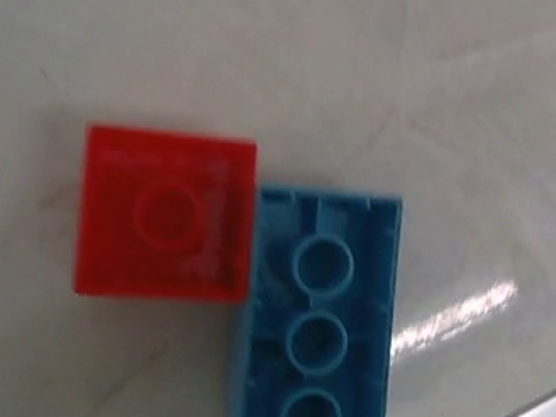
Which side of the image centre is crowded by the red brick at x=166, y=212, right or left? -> left
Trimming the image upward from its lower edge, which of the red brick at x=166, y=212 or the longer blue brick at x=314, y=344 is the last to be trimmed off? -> the red brick
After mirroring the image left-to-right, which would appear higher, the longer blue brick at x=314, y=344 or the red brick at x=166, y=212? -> the red brick
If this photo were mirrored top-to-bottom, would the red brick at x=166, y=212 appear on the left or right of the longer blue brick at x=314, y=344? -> left
